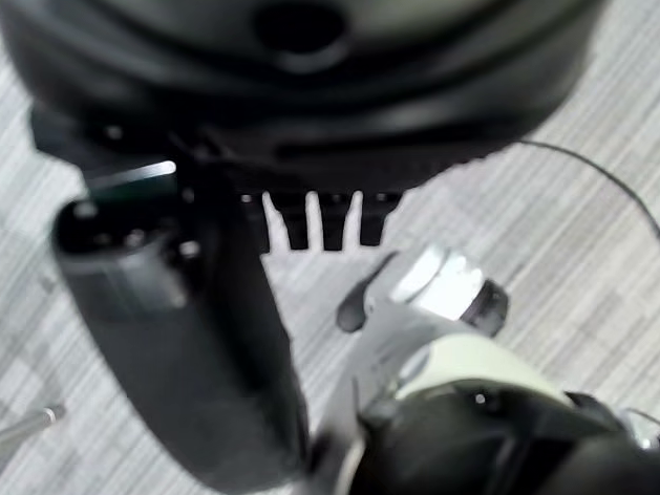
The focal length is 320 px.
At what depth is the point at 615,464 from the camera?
0.233 ft

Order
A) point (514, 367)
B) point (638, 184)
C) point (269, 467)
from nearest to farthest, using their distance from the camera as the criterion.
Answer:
point (269, 467)
point (514, 367)
point (638, 184)

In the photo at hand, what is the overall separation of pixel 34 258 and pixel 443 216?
0.849 meters

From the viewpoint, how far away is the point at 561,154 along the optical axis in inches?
22.75

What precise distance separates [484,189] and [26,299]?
0.966m

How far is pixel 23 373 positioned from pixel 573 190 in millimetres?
1189

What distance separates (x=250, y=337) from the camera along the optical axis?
72 millimetres

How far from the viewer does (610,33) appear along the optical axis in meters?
0.567

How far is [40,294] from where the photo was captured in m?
0.667

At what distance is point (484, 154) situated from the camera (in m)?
0.066

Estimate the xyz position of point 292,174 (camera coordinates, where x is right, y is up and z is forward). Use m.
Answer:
(-0.009, 0.017, 0.073)

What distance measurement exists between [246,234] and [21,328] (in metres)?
0.908

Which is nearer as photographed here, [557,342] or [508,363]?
[508,363]

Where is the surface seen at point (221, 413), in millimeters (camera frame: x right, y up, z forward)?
(-26, -40, 74)

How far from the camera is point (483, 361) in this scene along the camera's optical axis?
0.120 metres

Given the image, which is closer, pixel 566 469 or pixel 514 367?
pixel 566 469

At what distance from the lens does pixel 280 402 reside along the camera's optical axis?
0.082 m

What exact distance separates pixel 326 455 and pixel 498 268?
0.571 meters

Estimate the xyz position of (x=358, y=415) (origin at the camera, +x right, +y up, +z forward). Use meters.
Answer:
(0.010, -0.060, 0.111)

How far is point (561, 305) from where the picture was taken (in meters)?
0.588

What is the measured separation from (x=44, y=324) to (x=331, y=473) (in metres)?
0.834

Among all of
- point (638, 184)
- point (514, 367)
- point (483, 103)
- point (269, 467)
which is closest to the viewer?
point (483, 103)

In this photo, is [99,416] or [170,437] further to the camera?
[99,416]
